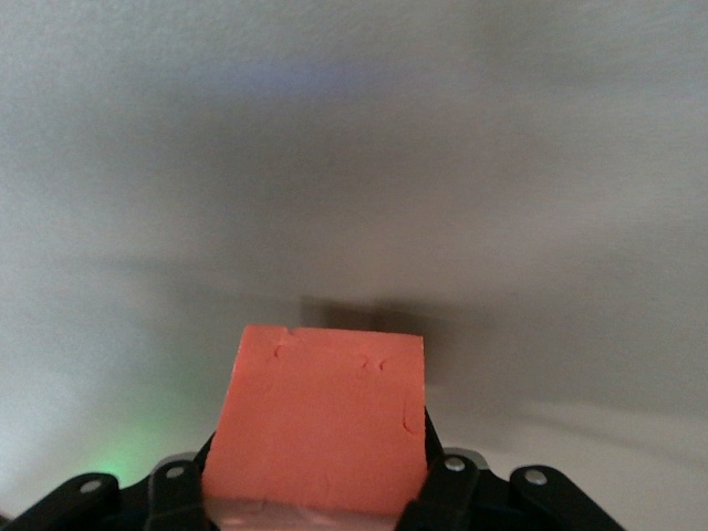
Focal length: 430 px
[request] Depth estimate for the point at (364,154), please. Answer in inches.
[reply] About 5 in.
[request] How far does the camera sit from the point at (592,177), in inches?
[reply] About 4 in.
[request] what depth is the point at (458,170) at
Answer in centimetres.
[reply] About 12 cm.
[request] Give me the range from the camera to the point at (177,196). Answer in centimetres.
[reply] About 16 cm.
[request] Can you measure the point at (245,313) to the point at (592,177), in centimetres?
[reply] About 14 cm.
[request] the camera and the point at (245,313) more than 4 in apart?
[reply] Yep.
